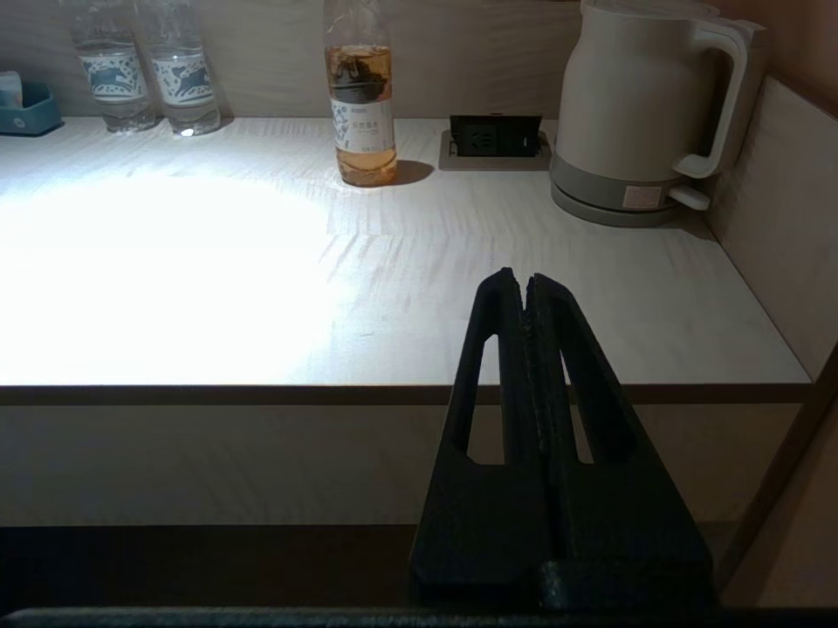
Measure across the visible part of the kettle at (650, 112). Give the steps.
Actual span ~ 17.1 cm
Opposite edges: (562, 90), (743, 135)
Span in pixels = sqrt((743 - 562)**2 + (135 - 90)**2) = 187 px
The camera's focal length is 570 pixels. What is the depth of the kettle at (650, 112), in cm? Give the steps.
Distance from the camera = focal length * actual span / span in pixels = 570 * 17.1 / 187 = 52.1 cm
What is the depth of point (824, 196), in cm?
37.9
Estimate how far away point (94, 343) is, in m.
0.406
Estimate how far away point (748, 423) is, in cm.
42.2
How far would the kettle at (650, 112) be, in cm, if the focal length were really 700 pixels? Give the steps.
Distance from the camera = focal length * actual span / span in pixels = 700 * 17.1 / 187 = 64.0 cm
